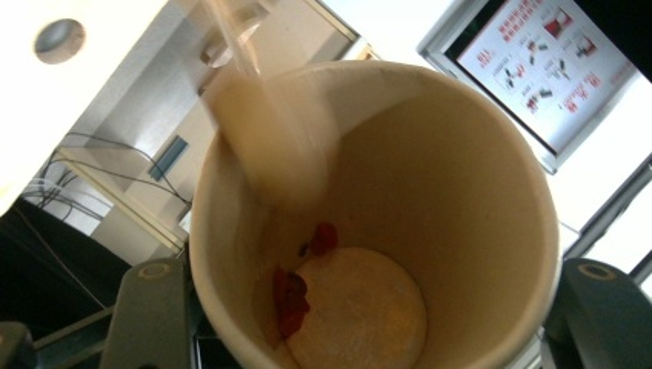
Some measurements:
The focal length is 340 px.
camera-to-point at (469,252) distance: 0.1 meters
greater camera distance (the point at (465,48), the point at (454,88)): The point at (465,48)
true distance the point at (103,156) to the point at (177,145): 0.5 meters
